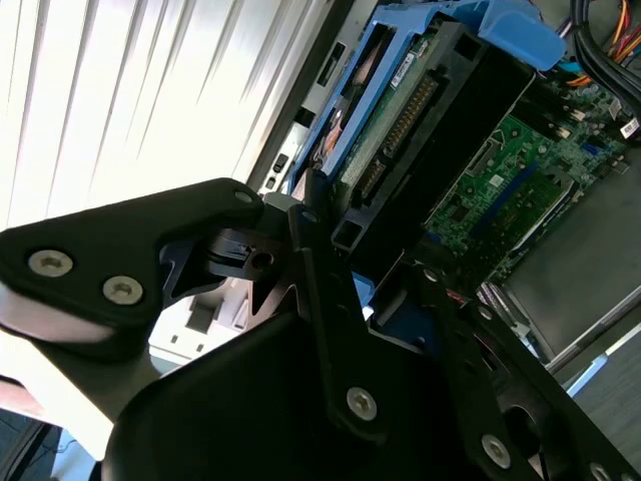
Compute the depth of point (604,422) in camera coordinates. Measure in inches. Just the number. 83.3
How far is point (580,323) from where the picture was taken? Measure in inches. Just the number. 14.9
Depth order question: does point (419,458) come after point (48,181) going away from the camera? no
